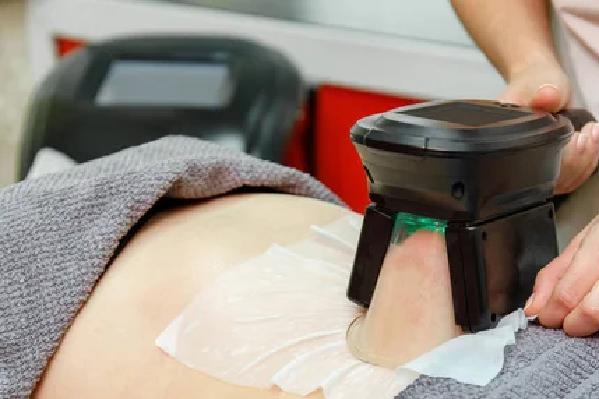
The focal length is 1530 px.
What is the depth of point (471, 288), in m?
1.162
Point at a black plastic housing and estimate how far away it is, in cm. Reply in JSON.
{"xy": [136, 126], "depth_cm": 202.2}
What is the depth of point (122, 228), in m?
1.288
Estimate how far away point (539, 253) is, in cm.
122.5
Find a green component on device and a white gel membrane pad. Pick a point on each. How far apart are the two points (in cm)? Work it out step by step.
Green component on device: pixel (415, 226), depth ≈ 116.7 cm
White gel membrane pad: pixel (310, 329), depth ≈ 122.6 cm
Offset in the image plane ≈ 11.6 cm
Depth offset = 122.6 - 116.7 = 5.9 cm
Total distance = sqrt(offset in the image plane^2 + depth offset^2) = sqrt(11.6^2 + 5.9^2) = 13.0 cm
